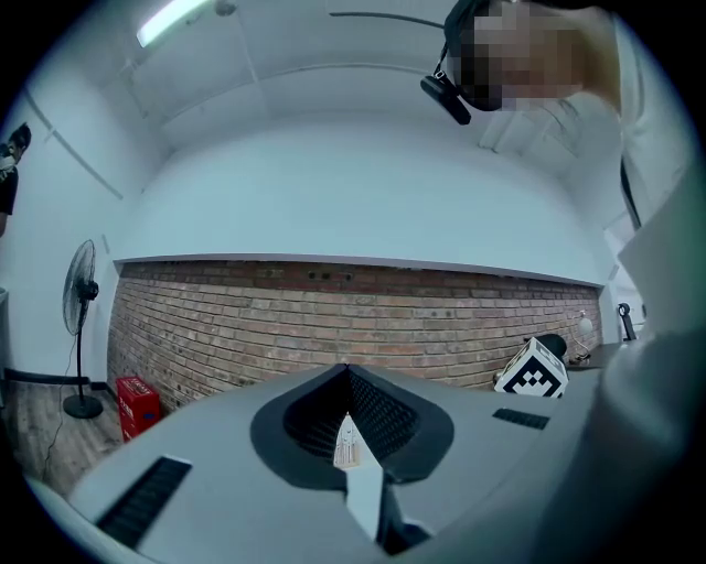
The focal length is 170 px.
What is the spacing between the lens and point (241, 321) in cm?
83.7

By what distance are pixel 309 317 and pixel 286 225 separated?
1.697 feet

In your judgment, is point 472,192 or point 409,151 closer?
point 472,192

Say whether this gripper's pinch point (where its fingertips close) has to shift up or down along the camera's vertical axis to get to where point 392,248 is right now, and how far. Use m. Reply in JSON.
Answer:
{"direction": "up", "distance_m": 0.221}

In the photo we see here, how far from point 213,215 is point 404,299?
1.35 meters

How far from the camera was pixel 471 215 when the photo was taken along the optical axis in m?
0.89

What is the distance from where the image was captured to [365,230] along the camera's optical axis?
83.0 cm

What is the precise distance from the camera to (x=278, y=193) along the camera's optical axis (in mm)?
925

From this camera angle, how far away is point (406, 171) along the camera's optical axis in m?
0.99

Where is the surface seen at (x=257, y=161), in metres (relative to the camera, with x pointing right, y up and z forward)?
(-0.769, 0.976, 1.053)

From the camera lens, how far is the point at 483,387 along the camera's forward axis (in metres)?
0.70

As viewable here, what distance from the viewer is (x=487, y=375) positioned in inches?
28.59

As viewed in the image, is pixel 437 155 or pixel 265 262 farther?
pixel 437 155

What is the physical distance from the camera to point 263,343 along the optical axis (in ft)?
2.62

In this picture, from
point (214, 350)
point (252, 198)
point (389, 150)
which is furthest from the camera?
point (389, 150)

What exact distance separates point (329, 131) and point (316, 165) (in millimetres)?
557

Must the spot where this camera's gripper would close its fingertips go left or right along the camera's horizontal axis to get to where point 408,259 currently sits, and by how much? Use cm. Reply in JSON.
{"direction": "right", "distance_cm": 26.3}

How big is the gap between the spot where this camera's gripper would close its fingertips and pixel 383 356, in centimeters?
75.1

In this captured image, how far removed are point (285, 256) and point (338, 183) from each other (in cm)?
55.8

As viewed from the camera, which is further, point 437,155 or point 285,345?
point 437,155

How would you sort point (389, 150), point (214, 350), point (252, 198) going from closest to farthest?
point (214, 350)
point (252, 198)
point (389, 150)

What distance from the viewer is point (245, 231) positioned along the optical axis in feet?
2.76

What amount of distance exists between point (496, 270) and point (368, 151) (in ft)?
3.93

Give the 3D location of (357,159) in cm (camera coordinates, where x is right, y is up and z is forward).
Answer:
(3.4, 87.7, 102.2)

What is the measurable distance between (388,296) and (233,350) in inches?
36.57

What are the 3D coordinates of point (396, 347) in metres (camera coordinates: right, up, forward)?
(0.218, -0.330, 0.790)

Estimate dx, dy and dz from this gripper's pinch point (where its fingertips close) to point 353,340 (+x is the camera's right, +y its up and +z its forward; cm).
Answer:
(-0.6, -24.1, 69.1)
